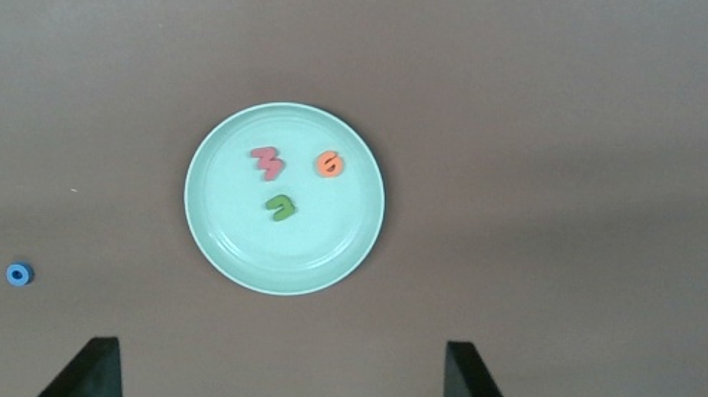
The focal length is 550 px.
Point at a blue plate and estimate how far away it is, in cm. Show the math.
Position in the image: (287, 232)
Endpoints: (185, 198), (383, 198)
Span in the image = 383 - 185 = 198 px
Actual span ~ 19.7 cm
Depth = focal length * actual span / span in the image = 550 * 19.7 / 198 = 54.7 cm
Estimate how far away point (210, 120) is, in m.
0.559
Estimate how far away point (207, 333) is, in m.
0.605
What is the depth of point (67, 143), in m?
0.569
